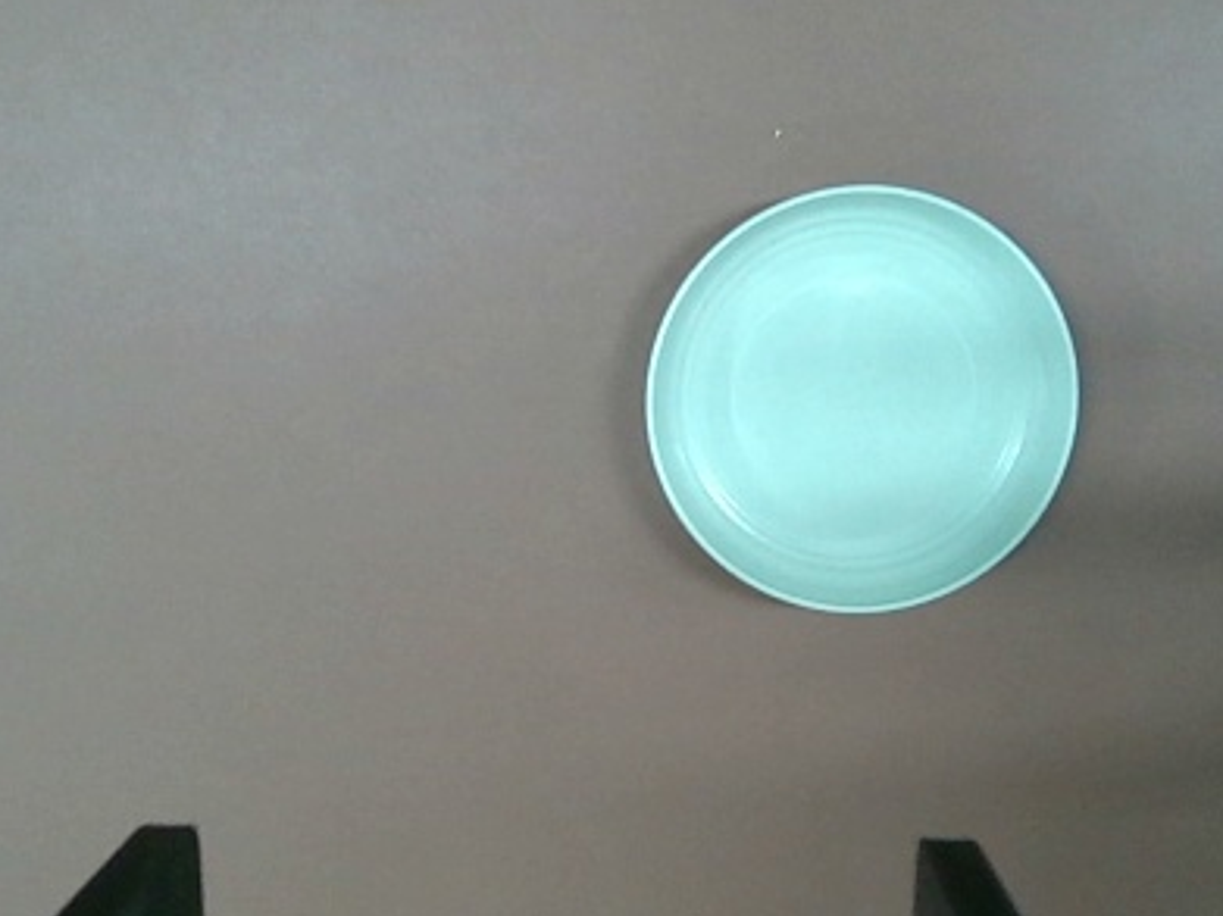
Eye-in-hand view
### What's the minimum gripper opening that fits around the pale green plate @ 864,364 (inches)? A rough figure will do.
7 inches

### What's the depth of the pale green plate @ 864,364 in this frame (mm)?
539 millimeters

